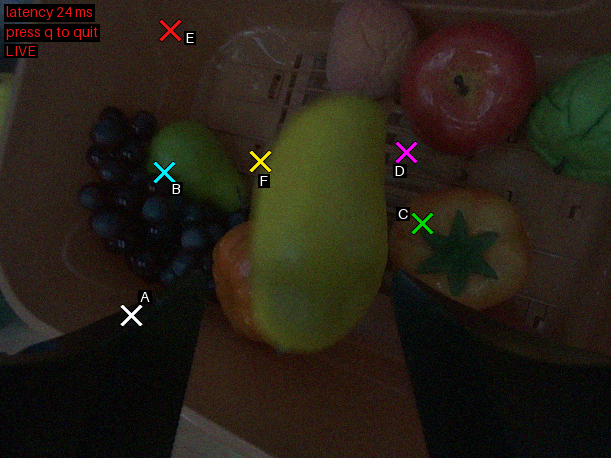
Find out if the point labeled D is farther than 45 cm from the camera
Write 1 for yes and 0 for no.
0
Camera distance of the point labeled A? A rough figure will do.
10 cm
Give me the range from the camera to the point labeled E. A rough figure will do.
29 cm
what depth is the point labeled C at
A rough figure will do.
21 cm
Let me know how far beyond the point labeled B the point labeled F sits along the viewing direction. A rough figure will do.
6 cm
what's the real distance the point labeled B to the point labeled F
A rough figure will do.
9 cm
